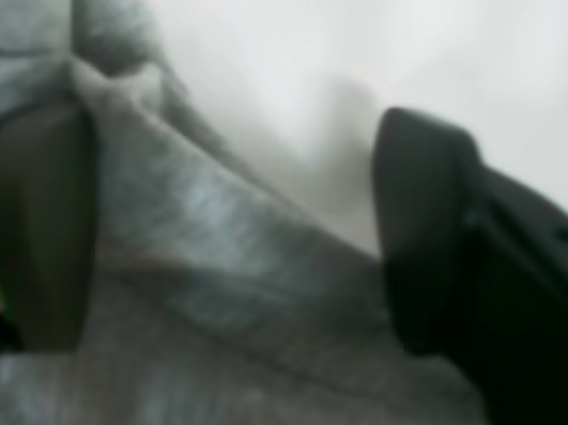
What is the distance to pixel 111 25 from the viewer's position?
0.105 metres

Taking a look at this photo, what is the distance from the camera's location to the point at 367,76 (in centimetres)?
11.5

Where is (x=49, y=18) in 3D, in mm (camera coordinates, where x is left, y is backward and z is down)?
(43, -101, -35)

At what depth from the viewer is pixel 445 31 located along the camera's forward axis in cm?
11.2

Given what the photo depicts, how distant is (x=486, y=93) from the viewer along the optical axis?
112 mm

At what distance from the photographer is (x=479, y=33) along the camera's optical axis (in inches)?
4.40

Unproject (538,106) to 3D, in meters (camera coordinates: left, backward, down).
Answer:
(-0.046, -0.111, -0.020)

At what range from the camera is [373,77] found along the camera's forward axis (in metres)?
0.114

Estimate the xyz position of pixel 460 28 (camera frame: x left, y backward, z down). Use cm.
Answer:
(-3.3, -11.2, -3.5)

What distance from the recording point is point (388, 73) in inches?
4.49

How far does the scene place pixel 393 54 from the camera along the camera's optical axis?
11.4 cm

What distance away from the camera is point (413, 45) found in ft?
0.372
